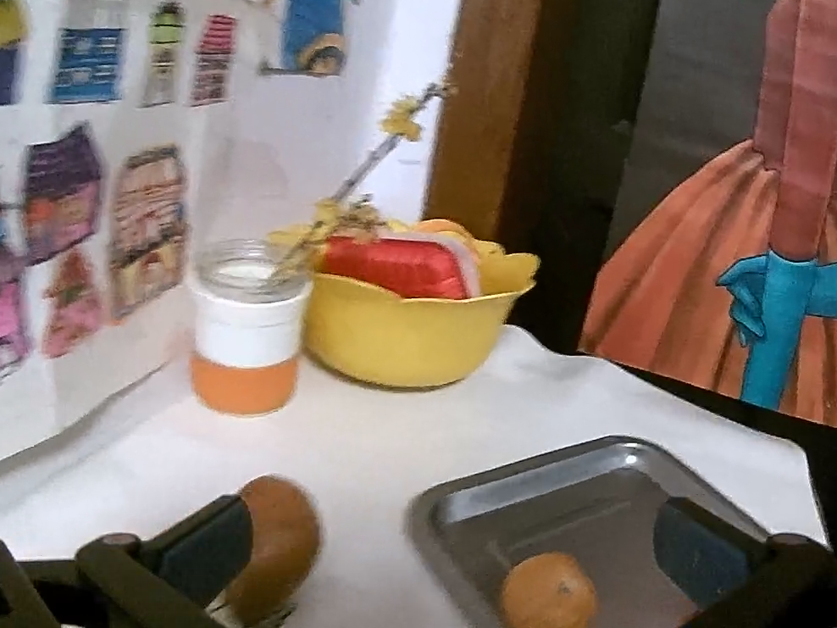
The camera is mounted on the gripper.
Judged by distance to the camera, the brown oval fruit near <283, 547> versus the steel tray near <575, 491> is closer.
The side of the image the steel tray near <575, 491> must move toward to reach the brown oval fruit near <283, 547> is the left.
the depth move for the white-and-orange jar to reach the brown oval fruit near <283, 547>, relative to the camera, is closer
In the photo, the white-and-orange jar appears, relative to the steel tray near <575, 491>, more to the left.
